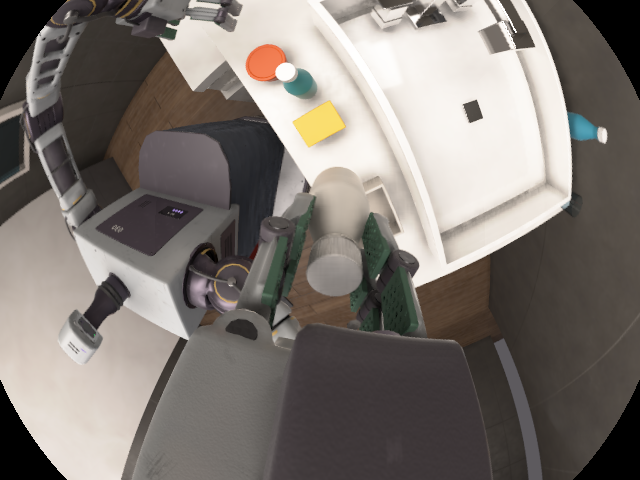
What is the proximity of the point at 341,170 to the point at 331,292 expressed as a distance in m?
0.116

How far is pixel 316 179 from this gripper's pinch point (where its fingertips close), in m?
0.078

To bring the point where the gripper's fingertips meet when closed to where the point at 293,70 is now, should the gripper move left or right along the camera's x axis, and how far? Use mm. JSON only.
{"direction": "left", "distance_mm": 41}

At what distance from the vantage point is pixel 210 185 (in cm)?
42.8

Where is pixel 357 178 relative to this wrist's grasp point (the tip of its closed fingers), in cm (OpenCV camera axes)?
(2.5, -6.1, 4.5)

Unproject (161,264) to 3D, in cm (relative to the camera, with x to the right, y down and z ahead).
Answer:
(-25.9, 4.0, 27.4)

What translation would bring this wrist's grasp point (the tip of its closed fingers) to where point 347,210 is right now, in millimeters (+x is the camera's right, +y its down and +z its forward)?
(9, -24, -6)

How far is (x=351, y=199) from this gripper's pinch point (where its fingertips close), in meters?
0.035

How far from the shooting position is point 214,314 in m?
2.056

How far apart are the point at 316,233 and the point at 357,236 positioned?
2.5cm

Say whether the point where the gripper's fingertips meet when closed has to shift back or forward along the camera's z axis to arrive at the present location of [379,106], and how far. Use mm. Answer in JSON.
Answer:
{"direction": "forward", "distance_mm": 134}

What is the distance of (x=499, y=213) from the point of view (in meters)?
0.399

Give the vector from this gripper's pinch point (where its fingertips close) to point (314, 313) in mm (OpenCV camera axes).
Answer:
(-58, 660, 1690)

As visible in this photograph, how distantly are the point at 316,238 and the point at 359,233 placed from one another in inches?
1.08

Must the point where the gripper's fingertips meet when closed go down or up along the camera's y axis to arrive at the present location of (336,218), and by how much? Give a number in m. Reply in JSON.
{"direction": "up", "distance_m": 0.018}

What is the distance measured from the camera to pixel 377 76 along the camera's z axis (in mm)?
300

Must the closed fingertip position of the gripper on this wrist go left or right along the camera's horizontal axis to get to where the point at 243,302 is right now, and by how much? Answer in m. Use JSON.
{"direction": "left", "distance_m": 0.032}

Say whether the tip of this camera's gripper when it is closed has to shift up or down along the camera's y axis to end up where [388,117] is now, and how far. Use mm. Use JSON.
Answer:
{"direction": "up", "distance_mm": 190}

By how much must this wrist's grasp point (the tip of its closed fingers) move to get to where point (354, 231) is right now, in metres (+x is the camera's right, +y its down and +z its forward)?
(0.012, -0.010, -0.013)

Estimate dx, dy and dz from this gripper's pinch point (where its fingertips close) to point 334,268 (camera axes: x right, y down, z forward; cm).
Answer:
(-0.1, 0.8, -3.8)
